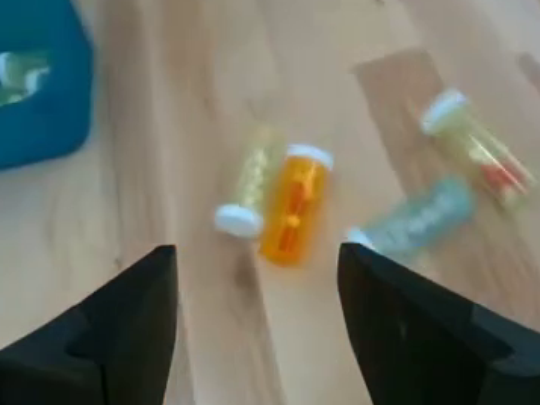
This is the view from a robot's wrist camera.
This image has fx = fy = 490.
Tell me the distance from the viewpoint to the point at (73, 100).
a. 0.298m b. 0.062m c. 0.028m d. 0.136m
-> a
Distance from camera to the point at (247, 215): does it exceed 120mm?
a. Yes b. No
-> a
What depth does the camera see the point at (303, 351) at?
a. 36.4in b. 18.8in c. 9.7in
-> c
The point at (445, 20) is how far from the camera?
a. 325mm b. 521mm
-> a
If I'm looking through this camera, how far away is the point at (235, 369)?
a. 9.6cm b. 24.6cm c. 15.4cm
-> b
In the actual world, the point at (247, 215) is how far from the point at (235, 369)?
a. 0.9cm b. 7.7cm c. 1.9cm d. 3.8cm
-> b
